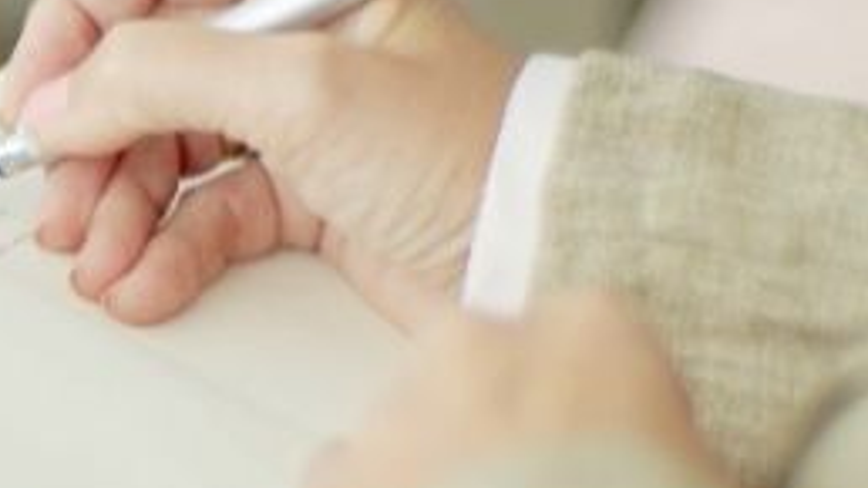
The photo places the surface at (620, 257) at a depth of 4.0 feet.
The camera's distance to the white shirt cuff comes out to 4.0 feet.
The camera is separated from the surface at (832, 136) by 4.0 feet.
